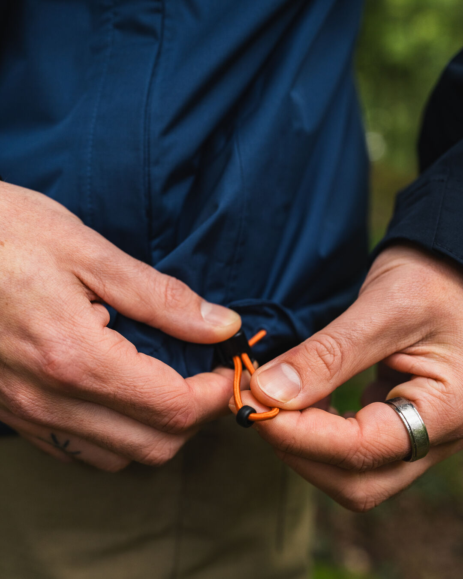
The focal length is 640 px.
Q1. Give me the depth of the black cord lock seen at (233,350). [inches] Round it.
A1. 10 inches

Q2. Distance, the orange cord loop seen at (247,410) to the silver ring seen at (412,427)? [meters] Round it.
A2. 0.06 meters

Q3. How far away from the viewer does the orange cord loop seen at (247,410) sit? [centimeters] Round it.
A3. 21 centimeters

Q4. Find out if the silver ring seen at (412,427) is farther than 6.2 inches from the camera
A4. yes

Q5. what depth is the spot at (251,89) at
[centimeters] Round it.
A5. 25 centimeters

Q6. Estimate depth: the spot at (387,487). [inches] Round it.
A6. 9 inches

